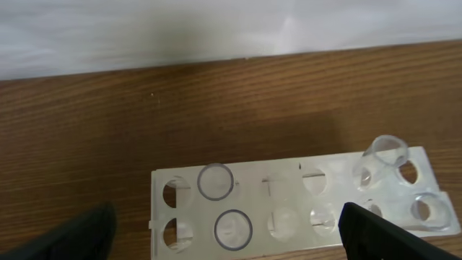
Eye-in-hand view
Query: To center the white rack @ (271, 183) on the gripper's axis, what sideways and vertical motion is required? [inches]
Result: 1.0 in right; 0.8 in down
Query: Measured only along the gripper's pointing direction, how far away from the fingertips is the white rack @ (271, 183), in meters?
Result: approximately 0.047 m
